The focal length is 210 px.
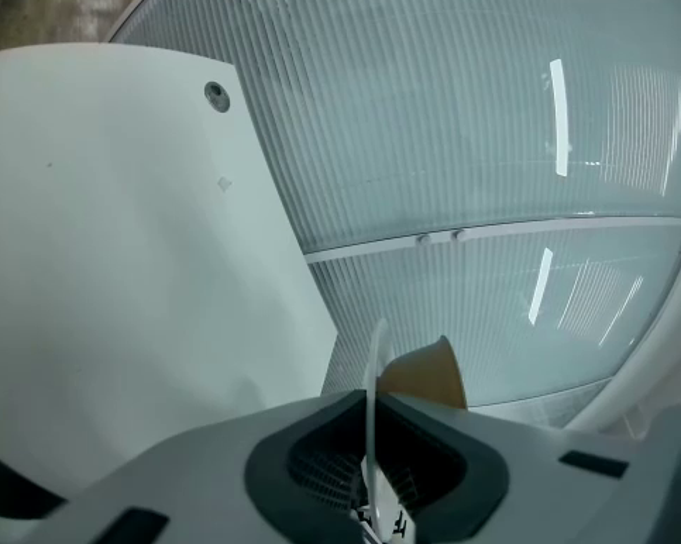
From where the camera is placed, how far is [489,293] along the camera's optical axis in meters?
0.600

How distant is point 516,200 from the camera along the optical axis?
17.51 inches

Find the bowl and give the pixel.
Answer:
[425,372]

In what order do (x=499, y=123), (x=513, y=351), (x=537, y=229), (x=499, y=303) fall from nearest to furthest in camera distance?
(x=499, y=123)
(x=537, y=229)
(x=499, y=303)
(x=513, y=351)

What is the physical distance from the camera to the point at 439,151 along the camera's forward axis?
444mm

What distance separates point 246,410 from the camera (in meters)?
0.304

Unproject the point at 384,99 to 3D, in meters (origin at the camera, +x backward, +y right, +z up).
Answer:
(-0.412, 0.086, 0.396)

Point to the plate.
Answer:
[374,388]

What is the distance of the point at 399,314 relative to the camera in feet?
2.382

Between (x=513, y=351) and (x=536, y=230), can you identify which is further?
(x=513, y=351)

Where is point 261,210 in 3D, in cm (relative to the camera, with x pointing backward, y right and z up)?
(-43.8, -16.6, 12.9)

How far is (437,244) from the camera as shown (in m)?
0.564

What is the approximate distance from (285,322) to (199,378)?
9.00 inches

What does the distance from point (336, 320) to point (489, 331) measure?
1.980ft

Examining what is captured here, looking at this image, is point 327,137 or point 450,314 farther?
point 450,314

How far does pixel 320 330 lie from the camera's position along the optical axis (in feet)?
2.008

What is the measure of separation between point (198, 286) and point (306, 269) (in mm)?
330

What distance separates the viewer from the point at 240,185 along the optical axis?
38.3cm

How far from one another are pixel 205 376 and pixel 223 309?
0.105 meters
